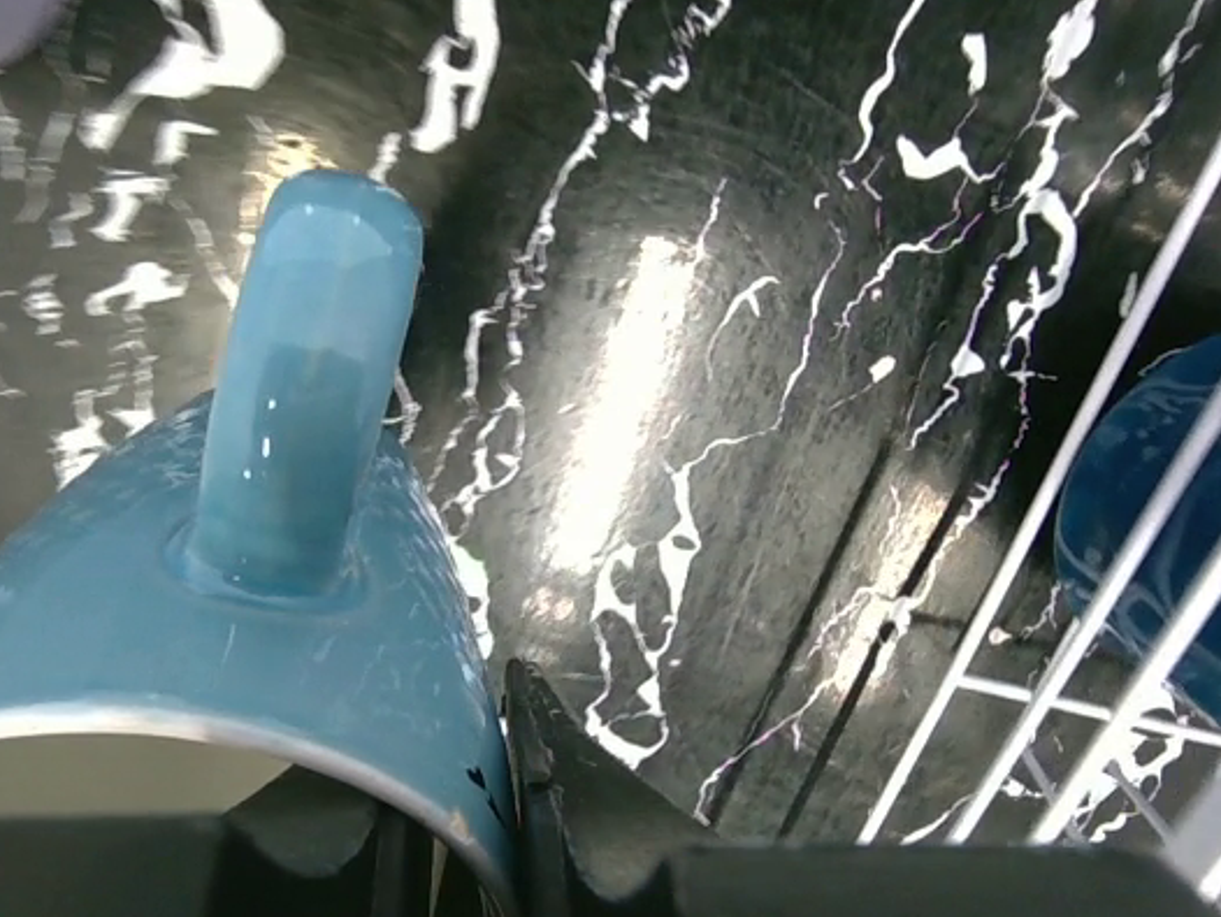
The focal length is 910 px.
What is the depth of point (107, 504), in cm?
10.6
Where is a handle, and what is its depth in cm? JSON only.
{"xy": [326, 307], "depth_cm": 8.1}
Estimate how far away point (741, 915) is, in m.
0.038
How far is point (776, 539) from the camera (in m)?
0.244
